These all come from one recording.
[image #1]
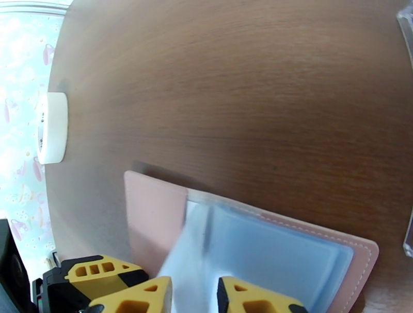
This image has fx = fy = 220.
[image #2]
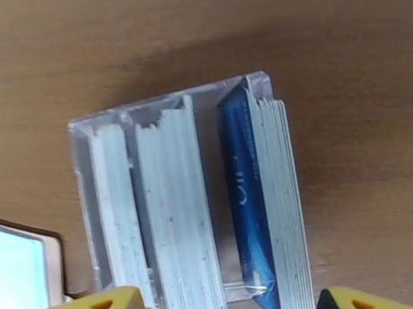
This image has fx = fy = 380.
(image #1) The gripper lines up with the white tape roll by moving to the left.
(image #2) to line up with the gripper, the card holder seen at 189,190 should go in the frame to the right.
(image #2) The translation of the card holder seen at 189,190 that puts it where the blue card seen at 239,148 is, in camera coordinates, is 19 millimeters to the right, 17 millimeters up and 2 millimeters back.
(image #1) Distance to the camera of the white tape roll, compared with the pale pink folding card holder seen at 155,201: farther.
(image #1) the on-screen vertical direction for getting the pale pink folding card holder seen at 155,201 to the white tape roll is up
